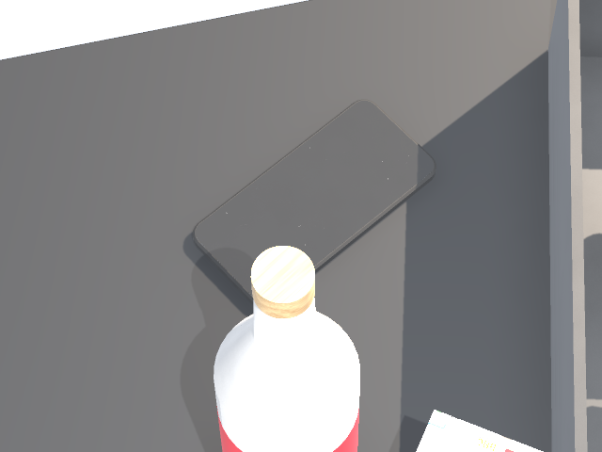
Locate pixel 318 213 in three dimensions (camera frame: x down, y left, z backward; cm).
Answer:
(-0.8, -1.1, -128.0)

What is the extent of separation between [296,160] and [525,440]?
23.6 centimetres

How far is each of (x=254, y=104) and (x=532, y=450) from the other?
0.40m

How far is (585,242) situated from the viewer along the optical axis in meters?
1.27

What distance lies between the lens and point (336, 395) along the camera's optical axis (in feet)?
3.33

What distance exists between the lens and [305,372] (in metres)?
0.99

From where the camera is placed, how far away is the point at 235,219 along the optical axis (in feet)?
4.19

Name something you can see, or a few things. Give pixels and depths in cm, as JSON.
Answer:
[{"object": "bottle", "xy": [287, 367], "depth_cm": 98.6}]

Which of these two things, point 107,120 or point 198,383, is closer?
point 198,383

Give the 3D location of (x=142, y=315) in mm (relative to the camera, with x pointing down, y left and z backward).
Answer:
(56, 99, -1257)

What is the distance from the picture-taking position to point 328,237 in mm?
1272

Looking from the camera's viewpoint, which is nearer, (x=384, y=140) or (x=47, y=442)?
(x=47, y=442)

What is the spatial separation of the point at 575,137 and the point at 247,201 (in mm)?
226

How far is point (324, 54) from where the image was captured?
1.34m

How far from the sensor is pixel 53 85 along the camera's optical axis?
52.59 inches

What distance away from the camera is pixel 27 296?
126.4cm

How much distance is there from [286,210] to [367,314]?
0.285 ft
